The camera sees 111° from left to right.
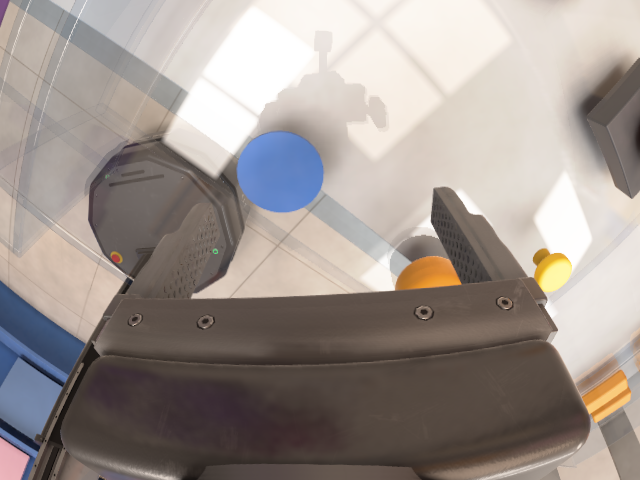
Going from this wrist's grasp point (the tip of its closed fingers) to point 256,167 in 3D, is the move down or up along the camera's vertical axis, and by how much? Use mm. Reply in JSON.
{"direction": "up", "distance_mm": 40}

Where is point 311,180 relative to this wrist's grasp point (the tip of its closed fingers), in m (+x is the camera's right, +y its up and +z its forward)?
(-0.008, 0.030, 0.081)

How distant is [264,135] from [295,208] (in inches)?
2.48

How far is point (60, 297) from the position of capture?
1.461 meters

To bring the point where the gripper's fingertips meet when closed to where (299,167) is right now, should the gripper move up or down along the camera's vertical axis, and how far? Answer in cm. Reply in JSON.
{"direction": "up", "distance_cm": 3.9}

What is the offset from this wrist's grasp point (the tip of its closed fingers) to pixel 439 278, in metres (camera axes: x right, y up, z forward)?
(0.098, -0.046, 0.096)

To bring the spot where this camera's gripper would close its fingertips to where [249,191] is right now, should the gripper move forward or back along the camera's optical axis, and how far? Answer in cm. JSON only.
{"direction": "forward", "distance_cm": 8.7}

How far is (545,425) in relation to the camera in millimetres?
42

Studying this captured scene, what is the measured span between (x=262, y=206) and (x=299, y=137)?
6.4 cm

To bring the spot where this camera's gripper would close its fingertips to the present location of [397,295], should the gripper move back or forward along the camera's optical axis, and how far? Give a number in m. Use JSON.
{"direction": "back", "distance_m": 0.087}

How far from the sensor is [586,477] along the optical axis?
2.076m

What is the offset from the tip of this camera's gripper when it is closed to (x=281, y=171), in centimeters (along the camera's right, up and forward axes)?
(-3.0, 3.6, 7.8)

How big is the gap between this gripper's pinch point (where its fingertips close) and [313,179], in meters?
0.087

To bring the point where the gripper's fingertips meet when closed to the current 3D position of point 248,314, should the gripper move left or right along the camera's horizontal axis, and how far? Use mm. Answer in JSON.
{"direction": "left", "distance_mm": 18}

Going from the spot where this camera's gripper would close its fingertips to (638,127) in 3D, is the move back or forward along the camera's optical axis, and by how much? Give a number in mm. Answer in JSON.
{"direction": "forward", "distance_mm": 20}

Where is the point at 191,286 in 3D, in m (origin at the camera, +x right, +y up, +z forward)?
(-0.054, -0.019, 0.130)

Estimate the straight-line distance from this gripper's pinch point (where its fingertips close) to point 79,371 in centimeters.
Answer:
71.8

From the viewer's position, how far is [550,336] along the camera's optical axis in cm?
7.5

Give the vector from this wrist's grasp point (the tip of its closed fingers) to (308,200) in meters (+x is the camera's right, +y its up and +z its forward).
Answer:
(-0.010, 0.016, 0.091)

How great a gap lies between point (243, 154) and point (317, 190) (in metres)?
0.062
